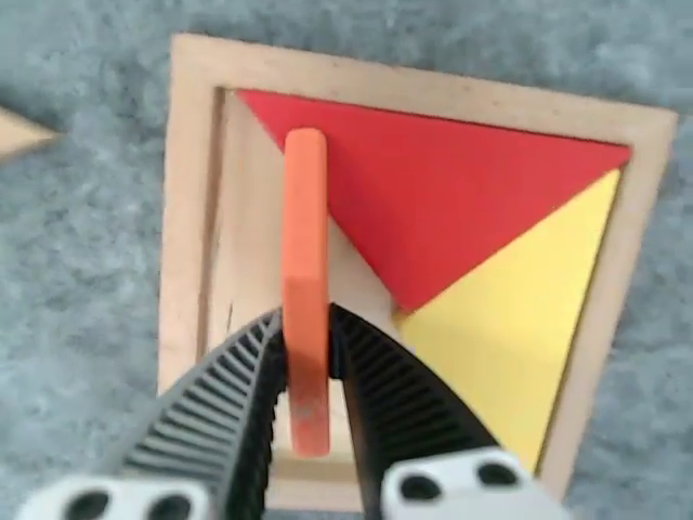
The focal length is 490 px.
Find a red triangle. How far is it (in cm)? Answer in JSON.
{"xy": [434, 183], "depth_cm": 12.1}
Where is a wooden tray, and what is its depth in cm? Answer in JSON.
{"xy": [185, 217], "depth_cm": 11.8}
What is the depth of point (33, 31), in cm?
11.4
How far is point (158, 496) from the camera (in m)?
0.07
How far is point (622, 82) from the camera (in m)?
0.13
